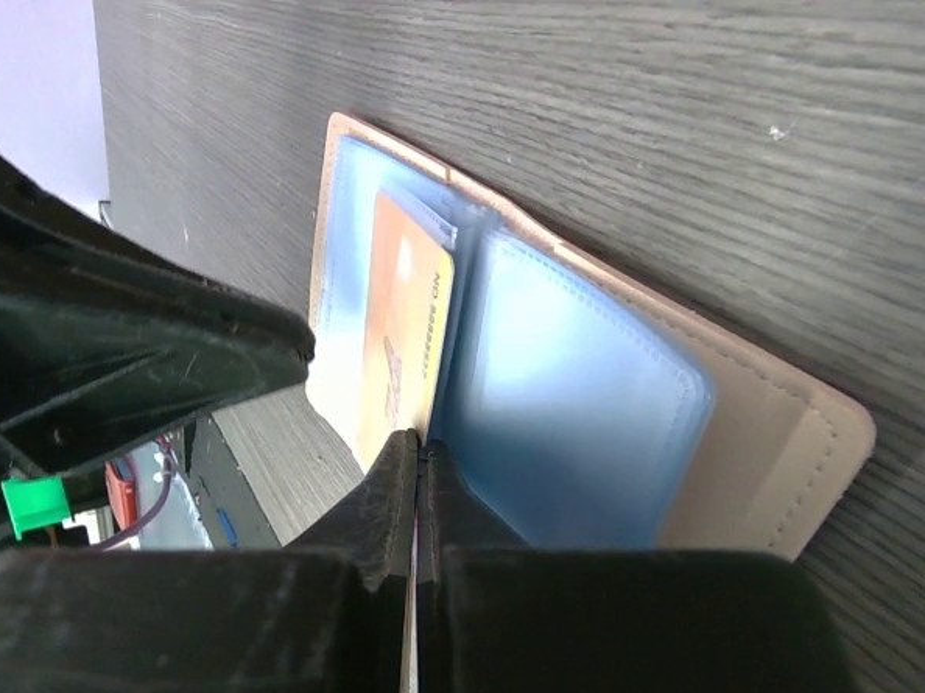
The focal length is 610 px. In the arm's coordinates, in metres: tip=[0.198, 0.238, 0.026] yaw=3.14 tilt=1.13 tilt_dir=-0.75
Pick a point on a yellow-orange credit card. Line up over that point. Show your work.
Yellow-orange credit card: at (411, 276)
Going straight down, the gripper lands at: (463, 437)
Offset right in the image ≈ -0.005 m
Offset up in the image ≈ 0.041 m
Image right, in the arm's axes = (cos(yaw), sin(yaw)) = (cos(3.14), sin(3.14)) = (-1.000, 0.002)
Image up, in the arm's axes = (-sin(yaw), cos(yaw)) = (-0.002, -1.000)
Move = offset right × image right + offset up × image up = -0.005 × (-1.000, 0.002) + 0.041 × (-0.002, -1.000) = (0.005, -0.041) m
Goal = tip + move = (0.198, 0.238) + (0.005, -0.041) = (0.203, 0.197) m
Length of the move = √(0.005² + (-0.041)²) = 0.041 m
Lined up before moving (within 0.02 m)? 0.041 ≥ 0.02, so no
